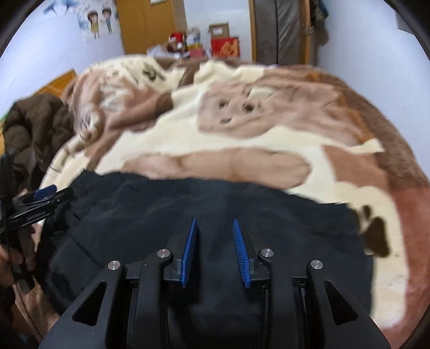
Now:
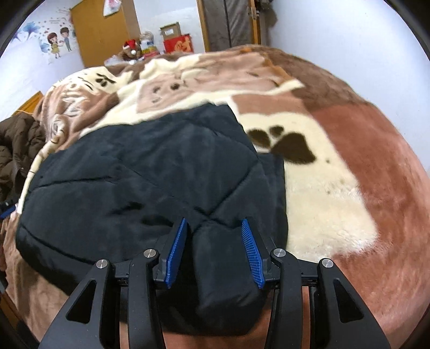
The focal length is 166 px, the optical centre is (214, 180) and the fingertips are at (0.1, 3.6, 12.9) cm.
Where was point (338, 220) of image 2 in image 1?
[389, 307]
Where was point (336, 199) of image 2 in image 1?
[392, 291]
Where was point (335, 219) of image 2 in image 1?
[387, 307]
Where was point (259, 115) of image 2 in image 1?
[352, 186]
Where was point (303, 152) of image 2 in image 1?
[382, 243]
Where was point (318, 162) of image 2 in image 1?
[390, 256]
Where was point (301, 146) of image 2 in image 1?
[382, 235]
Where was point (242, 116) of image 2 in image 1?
[338, 184]
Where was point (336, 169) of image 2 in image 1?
[400, 264]
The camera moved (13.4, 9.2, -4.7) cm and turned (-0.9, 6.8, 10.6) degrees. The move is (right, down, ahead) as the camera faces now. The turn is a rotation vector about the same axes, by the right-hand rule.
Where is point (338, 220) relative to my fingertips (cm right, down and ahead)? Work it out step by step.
Same point in image 1: (389, 307)
Lens distortion: too large to triangulate
Depth ≈ 15.0 cm
Right of the camera ≈ 14.7 cm
Down from the camera ≈ 4.7 cm
Offset = (right, down, depth) − fingertips = (14.7, 4.7, 15.0) − (0.1, 3.6, 12.9) = (14.6, 1.1, 2.1) cm
Between the fingers? no
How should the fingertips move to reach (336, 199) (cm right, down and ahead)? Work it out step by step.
Same point in image 1: (392, 291)
Lens distortion: too large to triangulate
Depth ≈ 16.4 cm
Right of the camera ≈ 15.3 cm
Down from the camera ≈ 2.4 cm
Offset = (right, down, depth) − fingertips = (15.3, 2.4, 16.4) − (0.1, 3.6, 12.9) = (15.2, -1.2, 3.5) cm
Between the fingers? no
